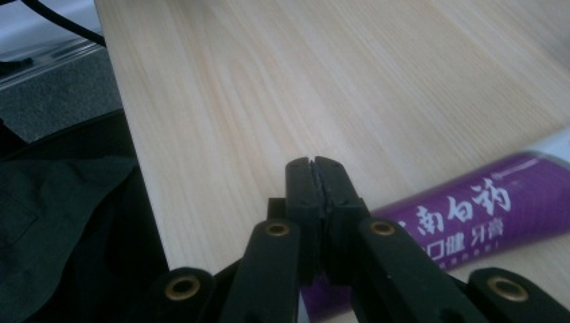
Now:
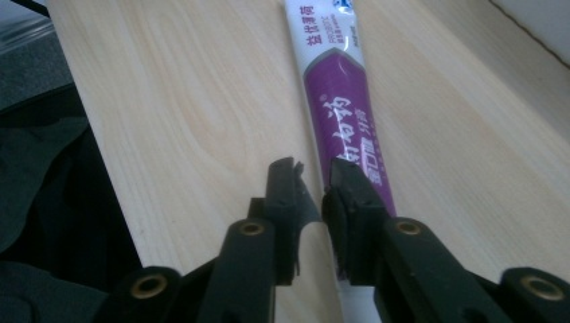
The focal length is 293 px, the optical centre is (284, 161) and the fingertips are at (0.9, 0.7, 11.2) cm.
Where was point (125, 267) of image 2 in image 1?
out of view
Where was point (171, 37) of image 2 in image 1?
[243, 88]
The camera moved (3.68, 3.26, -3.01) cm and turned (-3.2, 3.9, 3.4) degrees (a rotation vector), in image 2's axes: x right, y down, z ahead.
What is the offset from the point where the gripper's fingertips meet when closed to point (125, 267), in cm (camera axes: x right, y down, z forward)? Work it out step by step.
Same point in image 1: out of view, so can't triangulate
Estimated depth ≈ 21.9 cm
Right of the camera = (x - centre x) × depth / focal length = (125 - 284) × 21.9 / 293 = -11.9 cm
Down from the camera = (y - centre y) × depth / focal length = (267 - 161) × 21.9 / 293 = 7.9 cm
From the fingertips = (right, down, depth) - fingertips = (-11.9, 7.9, 21.9) - (0.9, 0.7, 11.2) = (-12.8, 7.2, 10.7) cm
Between the fingers? no
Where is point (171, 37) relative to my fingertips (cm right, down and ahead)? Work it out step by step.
Same point in image 1: (243, 88)
Lens distortion: small
Without the rotation = (243, 88) rotated by (3.2, -3.9, -3.4) degrees = (217, 73)
Disparity in x = 217 - 171 = 46 px
Pixels from centre = 217 - 284 = -67 px
Depth = (focal length × move right - pixels from centre × move ahead) / disparity = (293 × 3.68 - (-67) × (-3.01)) / 46 = (1078.24 - 201.67) / 46 = 876.57 / 46 = 19.1 cm
Right of the camera = (x - centre x) × depth / focal length = (171 - 284) × 19.1 / 293 = -7.4 cm
Down from the camera = (y - centre y) × depth / focal length = (37 - 161) × 19.1 / 293 = -8.1 cm
From the fingertips = (right, down, depth) - fingertips = (-7.4, -8.1, 19.1) - (0.9, 0.7, 11.2) = (-8.3, -8.8, 7.9) cm
Between the fingers? no
